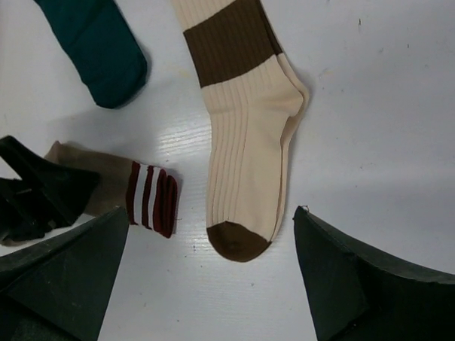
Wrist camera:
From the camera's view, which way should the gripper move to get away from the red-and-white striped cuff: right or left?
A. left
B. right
B. right
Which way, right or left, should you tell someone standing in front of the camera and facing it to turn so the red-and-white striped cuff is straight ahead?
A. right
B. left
A. right
